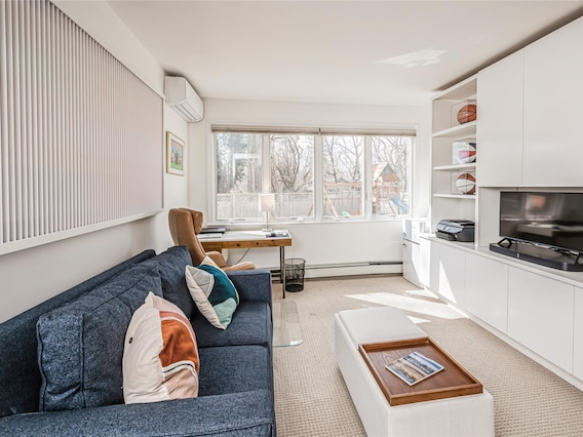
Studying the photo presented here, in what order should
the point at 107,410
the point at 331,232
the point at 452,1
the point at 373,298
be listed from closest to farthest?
the point at 107,410
the point at 452,1
the point at 373,298
the point at 331,232

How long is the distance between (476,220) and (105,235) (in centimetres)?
317

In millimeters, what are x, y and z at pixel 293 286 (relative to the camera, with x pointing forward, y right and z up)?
(4450, 23, -870)

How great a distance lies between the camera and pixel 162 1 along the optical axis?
2.23m

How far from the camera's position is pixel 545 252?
2622mm

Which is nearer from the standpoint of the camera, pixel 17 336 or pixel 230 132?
pixel 17 336

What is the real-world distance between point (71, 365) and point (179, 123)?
345 cm

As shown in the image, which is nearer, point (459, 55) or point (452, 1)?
point (452, 1)

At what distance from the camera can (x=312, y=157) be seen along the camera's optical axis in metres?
4.86

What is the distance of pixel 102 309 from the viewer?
3.90ft

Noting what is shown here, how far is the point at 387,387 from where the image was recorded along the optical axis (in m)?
1.53

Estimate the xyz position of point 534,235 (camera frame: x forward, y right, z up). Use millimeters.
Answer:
(2818, 1995, -140)

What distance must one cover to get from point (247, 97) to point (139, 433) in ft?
13.8

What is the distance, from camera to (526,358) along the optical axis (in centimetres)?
254

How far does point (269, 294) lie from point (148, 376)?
1.52 metres

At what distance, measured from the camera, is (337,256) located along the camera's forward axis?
4.91 metres

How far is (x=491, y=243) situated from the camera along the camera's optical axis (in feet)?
10.7

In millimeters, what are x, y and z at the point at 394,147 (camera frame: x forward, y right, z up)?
(5008, 1493, 1029)

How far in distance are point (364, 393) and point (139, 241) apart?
6.77 feet

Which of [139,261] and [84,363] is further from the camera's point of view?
[139,261]

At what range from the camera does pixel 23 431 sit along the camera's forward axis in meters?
0.92

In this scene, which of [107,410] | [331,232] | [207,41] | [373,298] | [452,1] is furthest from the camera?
[331,232]

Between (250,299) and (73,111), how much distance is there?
1.62m
